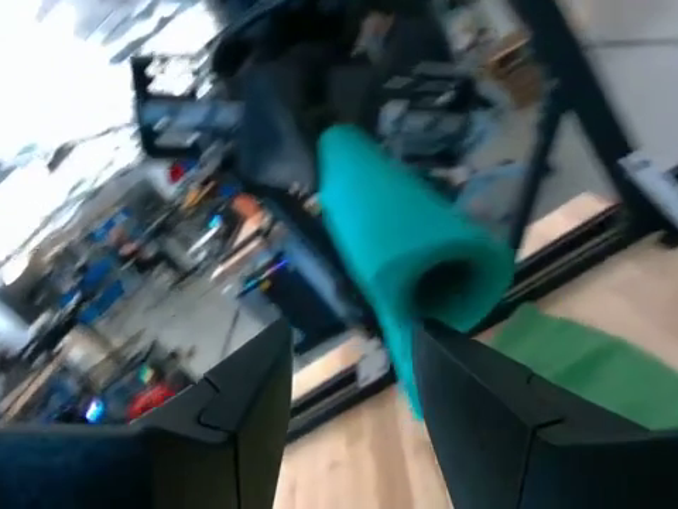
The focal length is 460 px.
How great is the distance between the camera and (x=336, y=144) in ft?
0.59

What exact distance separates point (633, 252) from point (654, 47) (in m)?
2.97

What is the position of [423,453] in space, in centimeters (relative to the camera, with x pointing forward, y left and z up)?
(55.0, -10.0, -23.7)

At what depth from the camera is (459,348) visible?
0.287ft

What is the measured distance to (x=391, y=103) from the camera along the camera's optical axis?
241 mm

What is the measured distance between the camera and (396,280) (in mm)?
115

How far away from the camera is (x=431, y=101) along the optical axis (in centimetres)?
24.8

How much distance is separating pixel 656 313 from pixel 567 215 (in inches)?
9.81

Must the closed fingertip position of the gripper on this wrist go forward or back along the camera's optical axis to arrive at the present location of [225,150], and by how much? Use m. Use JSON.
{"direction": "forward", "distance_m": 0.134}

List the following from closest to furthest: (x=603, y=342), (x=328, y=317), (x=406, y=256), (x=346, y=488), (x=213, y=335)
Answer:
(x=406, y=256), (x=603, y=342), (x=346, y=488), (x=328, y=317), (x=213, y=335)

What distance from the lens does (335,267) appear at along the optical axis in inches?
24.36

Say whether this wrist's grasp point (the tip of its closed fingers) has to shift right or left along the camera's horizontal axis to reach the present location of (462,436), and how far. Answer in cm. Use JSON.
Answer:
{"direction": "right", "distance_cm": 1.8}

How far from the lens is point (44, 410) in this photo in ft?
10.38

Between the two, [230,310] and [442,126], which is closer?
[442,126]

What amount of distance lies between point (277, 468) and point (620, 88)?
3.26 m

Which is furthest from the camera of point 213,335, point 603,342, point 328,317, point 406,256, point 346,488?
point 213,335

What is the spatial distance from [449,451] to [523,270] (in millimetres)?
626

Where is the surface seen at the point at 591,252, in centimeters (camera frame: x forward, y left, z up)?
(61.2, -32.7, 0.3)

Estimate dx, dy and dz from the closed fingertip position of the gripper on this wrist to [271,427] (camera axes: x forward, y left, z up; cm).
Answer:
(-4.0, 1.4, -0.7)

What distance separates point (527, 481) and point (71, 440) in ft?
0.19

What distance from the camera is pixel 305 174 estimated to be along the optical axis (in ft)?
0.61

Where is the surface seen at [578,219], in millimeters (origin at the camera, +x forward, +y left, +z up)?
(688, -350, 51)

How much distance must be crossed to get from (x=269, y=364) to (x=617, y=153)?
601mm

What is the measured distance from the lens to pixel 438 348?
0.09 m

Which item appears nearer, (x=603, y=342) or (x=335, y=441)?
(x=603, y=342)

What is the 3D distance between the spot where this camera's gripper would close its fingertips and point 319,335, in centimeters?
248.9

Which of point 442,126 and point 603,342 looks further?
point 603,342
